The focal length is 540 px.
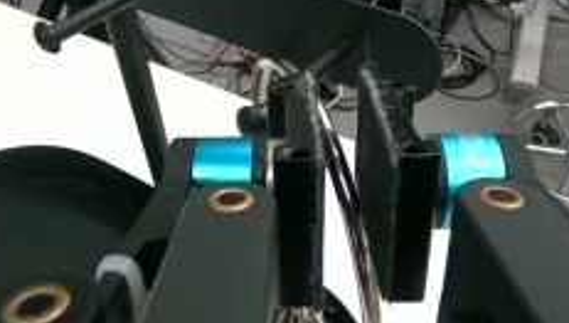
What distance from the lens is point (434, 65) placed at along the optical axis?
129 mm

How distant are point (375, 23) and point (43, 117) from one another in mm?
346

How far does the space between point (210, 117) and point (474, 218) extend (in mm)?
354

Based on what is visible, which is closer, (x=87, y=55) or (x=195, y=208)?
(x=195, y=208)

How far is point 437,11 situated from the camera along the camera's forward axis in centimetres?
153.9

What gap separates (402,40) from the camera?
13.1 cm

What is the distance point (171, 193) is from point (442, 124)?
136.0cm

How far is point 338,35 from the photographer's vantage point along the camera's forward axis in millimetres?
140

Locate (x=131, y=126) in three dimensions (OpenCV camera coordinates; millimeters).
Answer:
(-113, -26, 397)

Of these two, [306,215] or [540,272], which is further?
[306,215]

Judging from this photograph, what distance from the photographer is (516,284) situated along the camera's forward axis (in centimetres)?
6.0

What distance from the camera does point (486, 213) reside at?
0.235 ft

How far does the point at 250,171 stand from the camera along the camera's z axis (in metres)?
0.091

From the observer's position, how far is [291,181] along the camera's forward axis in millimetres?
86

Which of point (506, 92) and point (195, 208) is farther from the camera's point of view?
point (506, 92)

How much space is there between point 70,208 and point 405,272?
29.0 cm

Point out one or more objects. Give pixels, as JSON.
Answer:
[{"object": "metal key ring", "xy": [351, 223]}]

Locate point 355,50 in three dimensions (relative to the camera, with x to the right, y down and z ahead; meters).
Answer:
(0.019, -0.029, 0.138)
